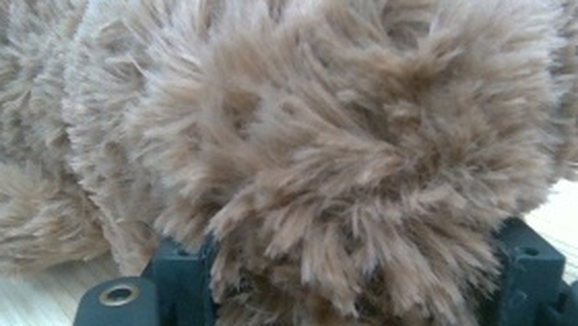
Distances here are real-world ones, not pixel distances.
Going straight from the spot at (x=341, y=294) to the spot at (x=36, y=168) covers 144 mm.
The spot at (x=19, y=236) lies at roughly 166 mm from the camera.
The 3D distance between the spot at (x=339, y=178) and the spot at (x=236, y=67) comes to 25 mm.
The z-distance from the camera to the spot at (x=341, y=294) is 69 mm.
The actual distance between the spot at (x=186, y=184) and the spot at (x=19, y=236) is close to 125 mm.
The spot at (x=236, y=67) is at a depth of 76 mm.
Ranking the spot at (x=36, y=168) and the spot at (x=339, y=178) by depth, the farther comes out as the spot at (x=36, y=168).
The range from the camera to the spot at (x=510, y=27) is 71 mm.
